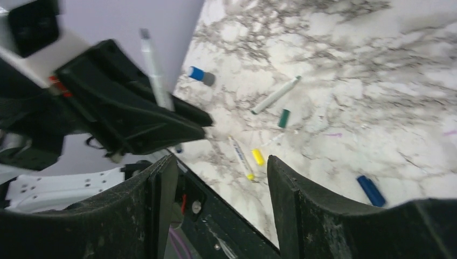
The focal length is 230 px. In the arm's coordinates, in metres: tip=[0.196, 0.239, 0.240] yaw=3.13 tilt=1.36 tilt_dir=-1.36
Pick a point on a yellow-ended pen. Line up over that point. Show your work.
Yellow-ended pen: at (240, 156)
Spot straight below the gripper: (360, 191)
Offset right in the picture ≈ -0.197 m
Offset up in the picture ≈ 0.089 m
Picture right, in the arm's axes = (cos(yaw), sin(yaw)) = (cos(3.13), sin(3.13)) = (-1.000, 0.012)
Picture up, in the arm's axes = (-sin(yaw), cos(yaw)) = (-0.012, -1.000)
Move = offset right · picture right + offset up · picture up = -0.197 · (-1.000, 0.012) + 0.089 · (-0.012, -1.000) = (0.196, -0.091) m
New position = tip + move = (0.196, 0.239) + (0.196, -0.091) = (0.392, 0.148) m
Length of the move = √(0.196² + (-0.091)²) = 0.216 m
Lined up to begin with (within 0.02 m)? 0.216 ≥ 0.02, so no
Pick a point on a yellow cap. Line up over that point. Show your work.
Yellow cap: at (257, 156)
Spot straight below the gripper: (360, 191)
Offset right in the picture ≈ -0.154 m
Offset up in the picture ≈ 0.079 m
Picture right, in the arm's axes = (cos(yaw), sin(yaw)) = (cos(3.13), sin(3.13)) = (-1.000, 0.012)
Picture up, in the arm's axes = (-sin(yaw), cos(yaw)) = (-0.012, -1.000)
Move = offset right · picture right + offset up · picture up = -0.154 · (-1.000, 0.012) + 0.079 · (-0.012, -1.000) = (0.153, -0.081) m
New position = tip + move = (0.196, 0.239) + (0.153, -0.081) = (0.349, 0.158) m
Length of the move = √(0.153² + (-0.081)²) = 0.173 m
Lined up to begin with (within 0.02 m)? 0.173 ≥ 0.02, so no
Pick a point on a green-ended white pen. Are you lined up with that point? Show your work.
Green-ended white pen: at (275, 95)
Spot straight below the gripper: (360, 191)
Offset right in the picture ≈ -0.100 m
Offset up in the picture ≈ 0.177 m
Picture right, in the arm's axes = (cos(yaw), sin(yaw)) = (cos(3.13), sin(3.13)) = (-1.000, 0.012)
Picture up, in the arm's axes = (-sin(yaw), cos(yaw)) = (-0.012, -1.000)
Move = offset right · picture right + offset up · picture up = -0.100 · (-1.000, 0.012) + 0.177 · (-0.012, -1.000) = (0.098, -0.178) m
New position = tip + move = (0.196, 0.239) + (0.098, -0.178) = (0.294, 0.061) m
Length of the move = √(0.098² + (-0.178)²) = 0.203 m
Lined up (within 0.02 m)? 0.203 ≥ 0.02, so no
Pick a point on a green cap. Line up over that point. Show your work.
Green cap: at (283, 117)
Spot straight below the gripper: (360, 191)
Offset right in the picture ≈ -0.092 m
Offset up in the picture ≈ 0.131 m
Picture right, in the arm's axes = (cos(yaw), sin(yaw)) = (cos(3.13), sin(3.13)) = (-1.000, 0.012)
Picture up, in the arm's axes = (-sin(yaw), cos(yaw)) = (-0.012, -1.000)
Move = offset right · picture right + offset up · picture up = -0.092 · (-1.000, 0.012) + 0.131 · (-0.012, -1.000) = (0.090, -0.132) m
New position = tip + move = (0.196, 0.239) + (0.090, -0.132) = (0.286, 0.107) m
Length of the move = √(0.090² + (-0.132)²) = 0.160 m
Lined up to begin with (within 0.02 m)? 0.160 ≥ 0.02, so no
